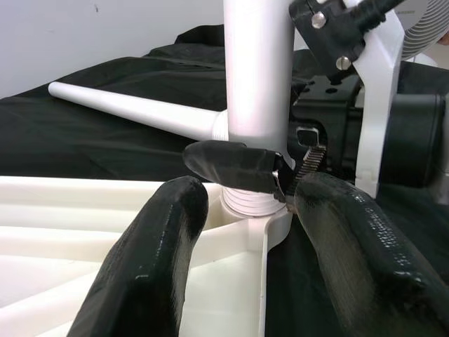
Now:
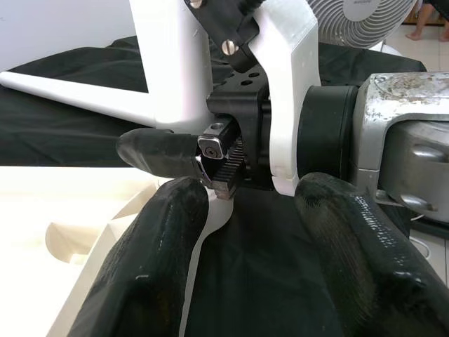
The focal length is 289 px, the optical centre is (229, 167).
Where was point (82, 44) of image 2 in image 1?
[123, 54]
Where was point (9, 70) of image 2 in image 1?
[57, 80]
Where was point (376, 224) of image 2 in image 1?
on the gripper
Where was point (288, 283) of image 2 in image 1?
hidden
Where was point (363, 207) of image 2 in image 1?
on the gripper
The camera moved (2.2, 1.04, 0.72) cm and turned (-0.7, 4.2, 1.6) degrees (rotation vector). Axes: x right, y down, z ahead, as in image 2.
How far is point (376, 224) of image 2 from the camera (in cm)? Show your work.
Match in image 1: it moves with the camera, so can't triangulate
Depth ~ 6.5 cm
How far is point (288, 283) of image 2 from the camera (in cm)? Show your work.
Match in image 1: hidden, so can't triangulate
Depth ~ 18.4 cm
